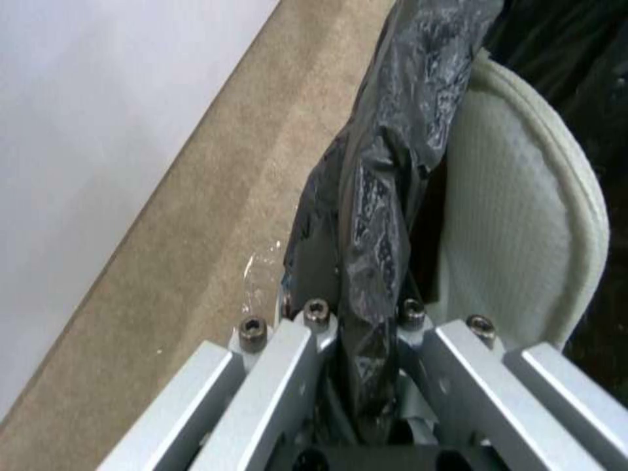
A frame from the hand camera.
(1) Report the depth value at the spot at (194, 127). Reply in plain English.
Solution: From the lens, the spot at (194, 127) is about 23.0 in away.
(2) What's the z-distance of the spot at (220, 117) from the camera? Reply in plain English.
Solution: The spot at (220, 117) has a depth from the camera of 24.7 in.
(3) Estimate the distance between the camera and the spot at (249, 269). Reply in plain English.
Solution: From the lens, the spot at (249, 269) is about 20.4 in away.
(4) So how far away from us is the spot at (96, 96) in this picture? Reply in plain English.
Solution: The camera is separated from the spot at (96, 96) by 14.3 in.
